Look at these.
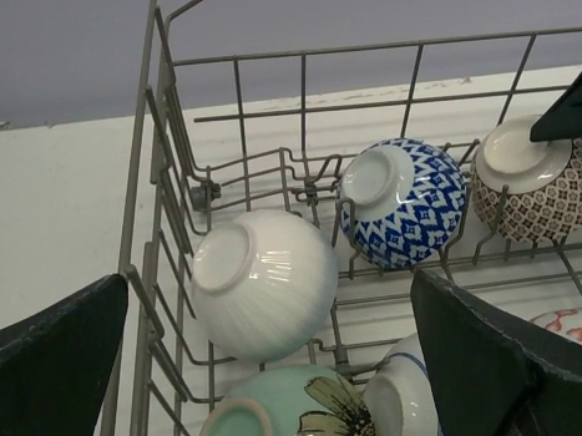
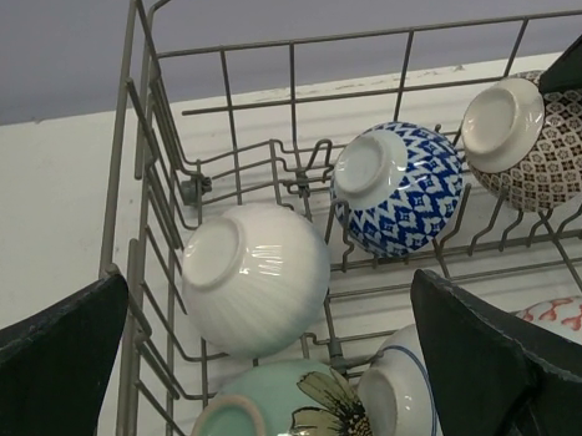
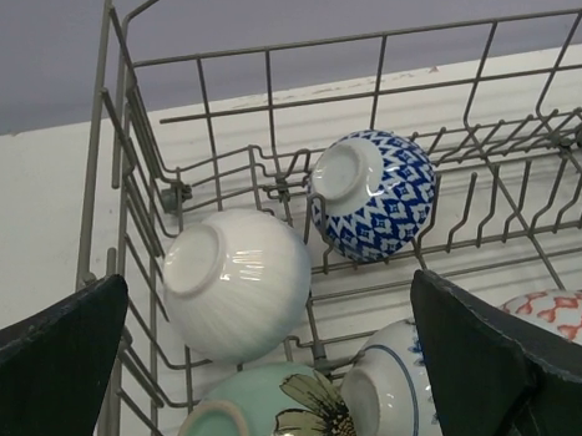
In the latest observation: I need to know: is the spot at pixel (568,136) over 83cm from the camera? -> no
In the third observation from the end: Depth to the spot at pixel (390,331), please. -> Approximately 37cm.
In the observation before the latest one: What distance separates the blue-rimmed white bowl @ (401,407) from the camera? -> Its depth is about 26cm.
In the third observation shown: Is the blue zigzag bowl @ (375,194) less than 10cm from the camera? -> no
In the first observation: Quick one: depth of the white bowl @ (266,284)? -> It's about 28cm away.
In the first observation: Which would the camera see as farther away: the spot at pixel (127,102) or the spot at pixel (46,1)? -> The spot at pixel (127,102) is farther.
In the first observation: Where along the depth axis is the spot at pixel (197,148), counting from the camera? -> About 49cm.
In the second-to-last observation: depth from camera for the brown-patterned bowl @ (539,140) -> Roughly 30cm.
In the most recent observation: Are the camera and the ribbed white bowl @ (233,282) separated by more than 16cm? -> yes
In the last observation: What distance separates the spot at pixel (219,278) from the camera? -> Roughly 27cm.
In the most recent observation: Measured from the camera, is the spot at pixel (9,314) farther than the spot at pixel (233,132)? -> no
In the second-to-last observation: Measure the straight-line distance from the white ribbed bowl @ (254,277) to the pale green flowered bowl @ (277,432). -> My estimate is 8cm.
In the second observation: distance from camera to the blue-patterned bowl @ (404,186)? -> 32cm from the camera.
